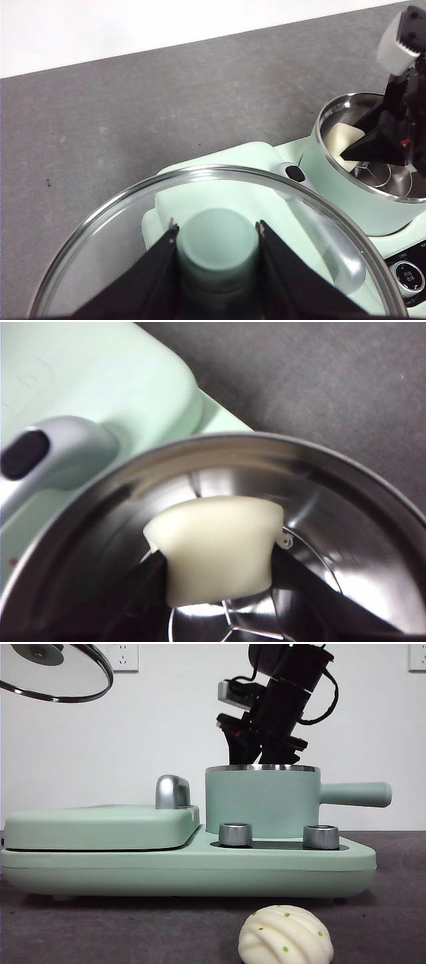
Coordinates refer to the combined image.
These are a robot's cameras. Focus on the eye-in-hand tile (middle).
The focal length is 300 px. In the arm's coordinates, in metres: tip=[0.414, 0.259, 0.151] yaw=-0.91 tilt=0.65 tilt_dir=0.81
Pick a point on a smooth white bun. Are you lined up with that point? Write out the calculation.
Smooth white bun: at (216, 549)
Where the gripper would land if it went straight down: (220, 552)
Error right in the picture ≈ 0.001 m
Error up in the picture ≈ 0.000 m
Picture right, in the arm's axes = (cos(yaw), sin(yaw)) = (cos(-0.91), sin(-0.91)) = (0.614, -0.790)
Picture up, in the arm's axes = (-sin(yaw), cos(yaw)) = (0.790, 0.614)
Move = error right × picture right + error up × picture up = 0.001 × (0.614, -0.790) + 0.000 × (0.790, 0.614) = (0.001, -0.001) m
Target = tip + move = (0.414, 0.259) + (0.001, -0.001) = (0.415, 0.258) m
Length of the move = √(0.001² + (-0.001)²) = 0.001 m
Lined up (within 0.02 m)? 0.001 < 0.02, so yes
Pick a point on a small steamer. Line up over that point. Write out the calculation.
Small steamer: at (346, 521)
Where the gripper would land if it went straight down: (220, 552)
Error right in the picture ≈ 0.047 m
Error up in the picture ≈ 0.010 m
Picture right, in the arm's axes = (cos(yaw), sin(yaw)) = (cos(-0.91), sin(-0.91)) = (0.614, -0.790)
Picture up, in the arm's axes = (-sin(yaw), cos(yaw)) = (0.790, 0.614)
Move = error right × picture right + error up × picture up = 0.047 × (0.614, -0.790) + 0.010 × (0.790, 0.614) = (0.037, -0.031) m
Target = tip + move = (0.414, 0.259) + (0.037, -0.031) = (0.451, 0.228) m
Length of the move = √(0.037² + (-0.031)²) = 0.048 m
Lined up before the move (within 0.02 m)? 0.048 ≥ 0.02, so no
